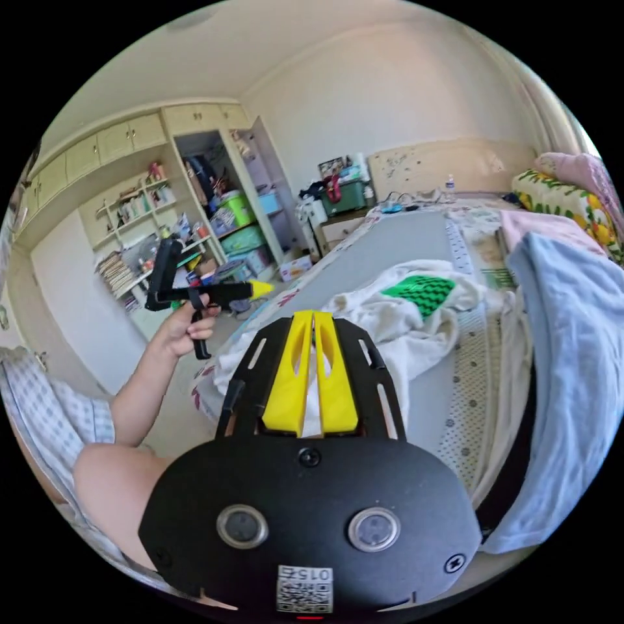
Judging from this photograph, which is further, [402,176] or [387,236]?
[402,176]

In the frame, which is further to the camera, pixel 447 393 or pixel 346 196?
pixel 346 196

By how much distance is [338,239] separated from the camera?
2286mm

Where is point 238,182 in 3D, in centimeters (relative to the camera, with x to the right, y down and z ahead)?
(-120.7, -215.8, 232.2)

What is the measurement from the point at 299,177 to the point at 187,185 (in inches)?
69.46

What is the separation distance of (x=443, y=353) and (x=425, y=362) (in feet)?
0.140

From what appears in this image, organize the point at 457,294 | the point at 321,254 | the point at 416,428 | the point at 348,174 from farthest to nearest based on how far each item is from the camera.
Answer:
the point at 321,254 → the point at 348,174 → the point at 457,294 → the point at 416,428

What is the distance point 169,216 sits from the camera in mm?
2118

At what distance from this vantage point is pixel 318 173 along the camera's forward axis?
92.36 inches

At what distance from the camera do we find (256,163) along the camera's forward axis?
2.587m

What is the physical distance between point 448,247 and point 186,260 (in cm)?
289.3

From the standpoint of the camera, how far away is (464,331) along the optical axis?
1.023 feet

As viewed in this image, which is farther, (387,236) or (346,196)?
(346,196)

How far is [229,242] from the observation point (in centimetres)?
250.9

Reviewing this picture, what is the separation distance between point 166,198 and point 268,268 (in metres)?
2.132

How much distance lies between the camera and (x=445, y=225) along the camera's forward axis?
0.889 meters

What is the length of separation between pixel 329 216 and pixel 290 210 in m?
0.985

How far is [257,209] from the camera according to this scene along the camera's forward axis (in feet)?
8.233

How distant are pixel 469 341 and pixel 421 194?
2.197 metres

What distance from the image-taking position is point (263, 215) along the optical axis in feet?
8.565

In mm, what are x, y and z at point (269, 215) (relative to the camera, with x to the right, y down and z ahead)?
(-840, -1941, 3099)

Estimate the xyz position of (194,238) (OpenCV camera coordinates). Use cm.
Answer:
(-172.4, -114.4, 217.4)

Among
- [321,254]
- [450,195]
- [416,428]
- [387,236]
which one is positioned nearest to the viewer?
[416,428]
